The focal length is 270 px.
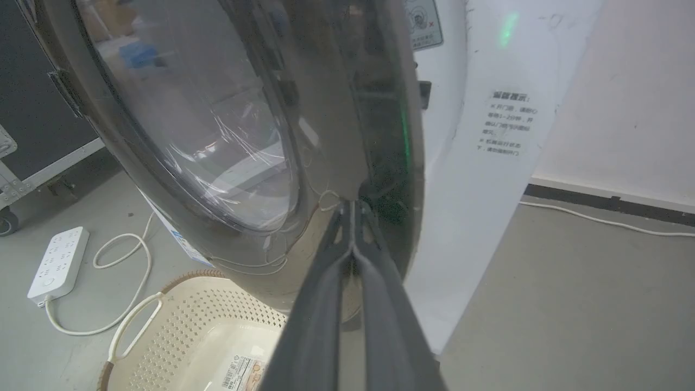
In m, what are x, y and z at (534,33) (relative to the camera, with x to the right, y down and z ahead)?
(0.109, -0.093, 0.148)

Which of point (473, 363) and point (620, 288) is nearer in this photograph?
point (473, 363)

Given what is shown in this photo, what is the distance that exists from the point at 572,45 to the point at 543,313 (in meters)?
0.585

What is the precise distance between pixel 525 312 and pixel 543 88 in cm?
55.0

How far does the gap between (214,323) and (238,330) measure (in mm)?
52

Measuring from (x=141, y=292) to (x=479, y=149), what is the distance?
2.581ft

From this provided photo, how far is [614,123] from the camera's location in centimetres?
58.7

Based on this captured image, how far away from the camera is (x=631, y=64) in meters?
0.511

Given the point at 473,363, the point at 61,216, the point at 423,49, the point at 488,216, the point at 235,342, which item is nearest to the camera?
the point at 423,49

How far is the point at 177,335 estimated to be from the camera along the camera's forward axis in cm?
48.8

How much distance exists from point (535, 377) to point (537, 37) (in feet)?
1.853

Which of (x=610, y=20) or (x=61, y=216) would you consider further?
(x=61, y=216)

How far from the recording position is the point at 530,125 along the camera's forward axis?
0.178 m

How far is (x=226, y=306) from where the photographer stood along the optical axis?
53.4 cm

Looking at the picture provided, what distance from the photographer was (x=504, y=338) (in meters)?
0.507

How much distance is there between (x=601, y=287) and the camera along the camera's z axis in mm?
559

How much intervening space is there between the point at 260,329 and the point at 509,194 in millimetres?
527

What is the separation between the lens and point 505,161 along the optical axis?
20.0 cm

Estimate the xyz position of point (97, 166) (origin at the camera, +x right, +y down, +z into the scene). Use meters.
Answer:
(-1.044, -0.115, 1.087)

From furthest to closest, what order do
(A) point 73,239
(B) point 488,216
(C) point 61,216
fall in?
(C) point 61,216 > (A) point 73,239 > (B) point 488,216

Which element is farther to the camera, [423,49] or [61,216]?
[61,216]

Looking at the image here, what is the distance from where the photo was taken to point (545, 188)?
74.1 cm

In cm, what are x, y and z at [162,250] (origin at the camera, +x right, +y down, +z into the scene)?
(-50.9, 15.9, 73.0)
